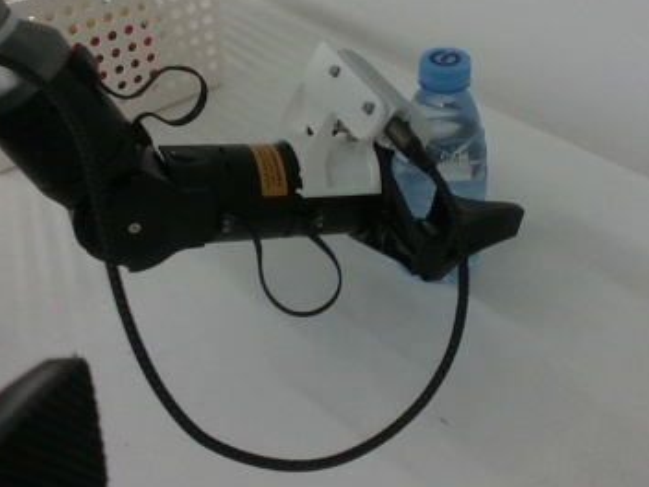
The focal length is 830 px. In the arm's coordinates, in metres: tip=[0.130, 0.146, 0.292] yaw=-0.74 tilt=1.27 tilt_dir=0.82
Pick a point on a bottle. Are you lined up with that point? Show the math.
Bottle: at (443, 100)
Going straight down, the gripper lands: below the picture
Error right in the picture ≈ 0.045 m
Error up in the picture ≈ 0.365 m
Picture right, in the arm's axes = (cos(yaw), sin(yaw)) = (cos(-0.74), sin(-0.74)) = (0.738, -0.674)
Picture up, in the arm's axes = (-sin(yaw), cos(yaw)) = (0.674, 0.738)
Move = error right × picture right + error up × picture up = 0.045 × (0.738, -0.674) + 0.365 × (0.674, 0.738) = (0.279, 0.239) m
Goal = tip + move = (0.130, 0.146) + (0.279, 0.239) = (0.409, 0.385) m
Distance to move = √(0.279² + 0.239²) = 0.367 m
Lined up (within 0.02 m)? 0.367 ≥ 0.02, so no
